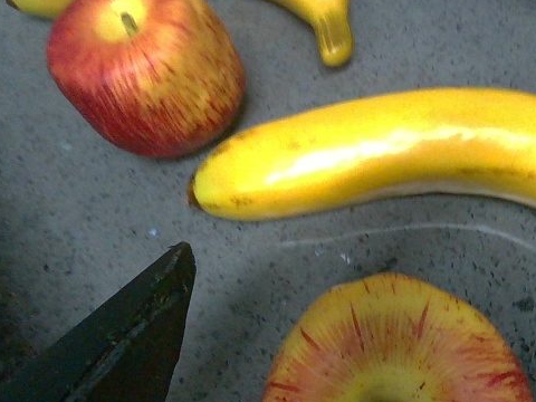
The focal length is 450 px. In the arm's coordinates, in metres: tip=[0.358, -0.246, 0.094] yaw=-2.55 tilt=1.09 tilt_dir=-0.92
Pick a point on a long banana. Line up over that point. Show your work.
Long banana: at (446, 155)
Spot straight below the gripper: (371, 271)
Gap right in the image: about 0.028 m
Gap up in the image: about 0.049 m
Image right, in the arm's axes = (cos(yaw), sin(yaw)) = (cos(-2.55), sin(-2.55)) = (-0.830, -0.558)
Image up, in the arm's axes = (-sin(yaw), cos(yaw)) = (0.558, -0.830)
Move = gap right * image right + gap up * image up = 0.028 * (-0.830, -0.558) + 0.049 * (0.558, -0.830) = (0.004, -0.056) m
Goal = tip + move = (0.358, -0.246) + (0.004, -0.056) = (0.362, -0.302) m
Length of the move = sqrt(0.004^2 + (-0.056)^2) = 0.056 m
Lined up before moving (within 0.02 m)? 0.056 >= 0.02, so no
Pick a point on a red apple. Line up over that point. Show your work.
Red apple: at (394, 363)
Spot straight below the gripper: (371, 271)
Gap right in the image: about 0.004 m
Gap up in the image: about -0.022 m
Image right, in the arm's axes = (cos(yaw), sin(yaw)) = (cos(-2.55), sin(-2.55)) = (-0.830, -0.558)
Image up, in the arm's axes = (-sin(yaw), cos(yaw)) = (0.558, -0.830)
Move = gap right * image right + gap up * image up = 0.004 * (-0.830, -0.558) + (-0.022) * (0.558, -0.830) = (-0.016, 0.016) m
Goal = tip + move = (0.358, -0.246) + (-0.016, 0.016) = (0.342, -0.230) m
Length of the move = sqrt((-0.016)^2 + 0.016^2) = 0.023 m
Lined up before moving (within 0.02 m)? 0.023 >= 0.02, so no
